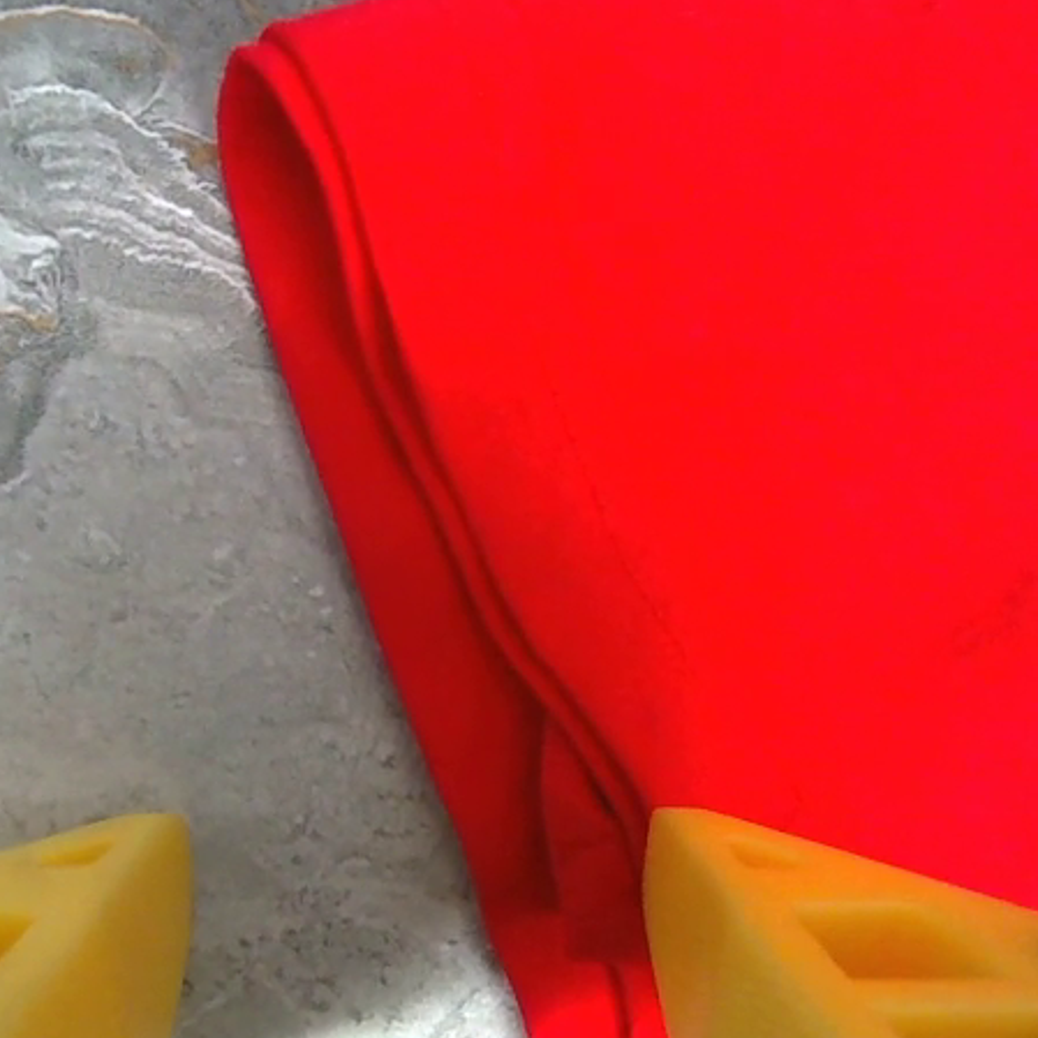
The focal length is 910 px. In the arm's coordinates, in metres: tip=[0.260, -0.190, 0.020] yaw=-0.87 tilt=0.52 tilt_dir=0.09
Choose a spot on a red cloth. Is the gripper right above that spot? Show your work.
Red cloth: pixel (699, 292)
Where the gripper would land: (395, 833)
Gap right in the image: about 0.034 m
Gap up in the image: about 0.060 m
Image right, in the arm's axes = (cos(yaw), sin(yaw)) = (cos(-0.87), sin(-0.87)) = (0.645, -0.764)
Image up, in the arm's axes = (-sin(yaw), cos(yaw)) = (0.764, 0.645)
Move = gap right * image right + gap up * image up = 0.034 * (0.645, -0.764) + 0.060 * (0.764, 0.645) = (0.068, 0.013) m
Goal = tip + move = (0.260, -0.190) + (0.068, 0.013) = (0.328, -0.177) m
Distance to move = sqrt(0.068^2 + 0.013^2) = 0.069 m
Lined up (within 0.02 m)? 0.069 >= 0.02, so no
